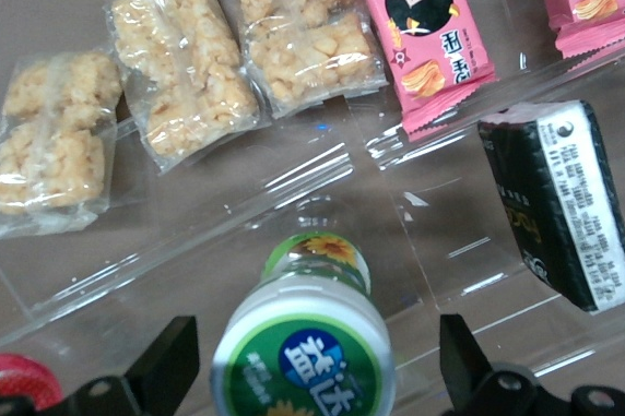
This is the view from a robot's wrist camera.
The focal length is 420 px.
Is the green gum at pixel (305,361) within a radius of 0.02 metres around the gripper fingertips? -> no
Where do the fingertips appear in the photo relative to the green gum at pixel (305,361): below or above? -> above
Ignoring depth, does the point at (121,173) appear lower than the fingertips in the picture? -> no
